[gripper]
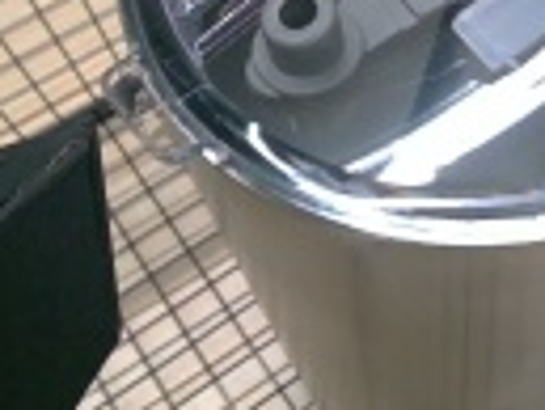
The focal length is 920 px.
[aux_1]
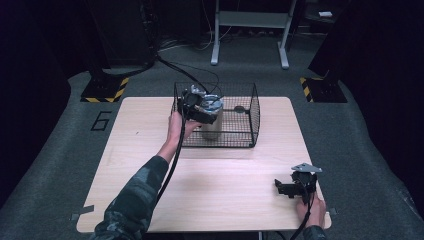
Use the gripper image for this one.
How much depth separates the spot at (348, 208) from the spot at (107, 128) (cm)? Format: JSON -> {"answer_cm": 20.8}
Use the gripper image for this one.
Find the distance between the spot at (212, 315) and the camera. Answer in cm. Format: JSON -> {"answer_cm": 28.2}
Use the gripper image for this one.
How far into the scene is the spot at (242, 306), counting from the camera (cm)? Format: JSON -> {"answer_cm": 28.1}
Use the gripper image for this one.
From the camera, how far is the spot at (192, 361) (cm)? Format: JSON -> {"answer_cm": 27.7}
